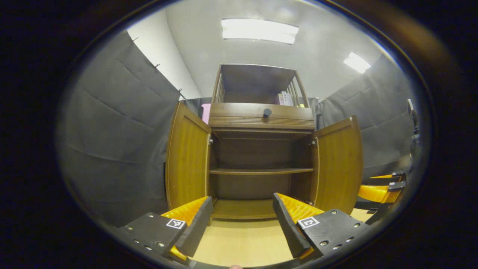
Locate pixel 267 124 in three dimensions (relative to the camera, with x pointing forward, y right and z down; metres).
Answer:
(0.207, 0.051, -0.025)

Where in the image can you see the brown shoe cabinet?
(261, 119)

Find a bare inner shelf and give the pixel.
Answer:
(261,171)

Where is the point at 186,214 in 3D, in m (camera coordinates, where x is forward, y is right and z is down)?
(0.072, -0.043, 0.074)

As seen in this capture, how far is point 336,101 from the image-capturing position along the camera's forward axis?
37.7 centimetres

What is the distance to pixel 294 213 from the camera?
7.8cm

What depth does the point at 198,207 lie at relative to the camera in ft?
0.296

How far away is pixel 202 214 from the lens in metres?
0.082

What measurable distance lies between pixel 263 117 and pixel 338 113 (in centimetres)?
40.7

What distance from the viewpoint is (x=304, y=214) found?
71 mm

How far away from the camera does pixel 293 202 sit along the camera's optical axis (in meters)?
0.096

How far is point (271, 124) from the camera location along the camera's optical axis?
207 millimetres

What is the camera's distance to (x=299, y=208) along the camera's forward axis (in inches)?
3.26
